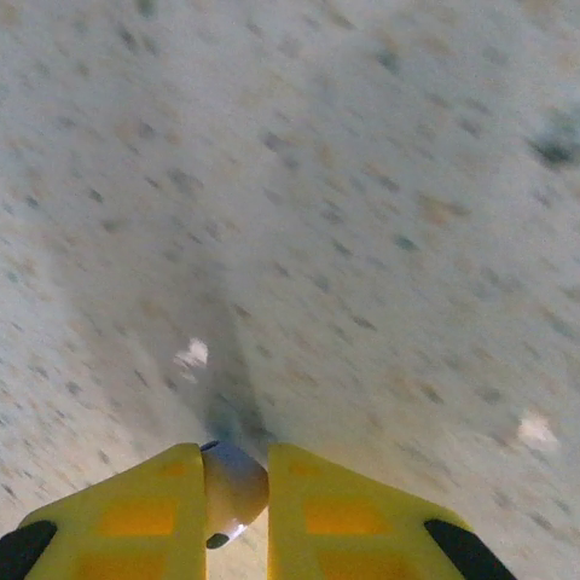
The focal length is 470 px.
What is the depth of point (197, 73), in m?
0.074
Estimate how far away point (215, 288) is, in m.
0.087
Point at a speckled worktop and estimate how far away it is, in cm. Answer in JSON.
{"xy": [386, 181], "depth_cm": 7.2}
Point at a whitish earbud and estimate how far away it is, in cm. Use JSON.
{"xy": [231, 487], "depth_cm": 8.5}
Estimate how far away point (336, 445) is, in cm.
9.0
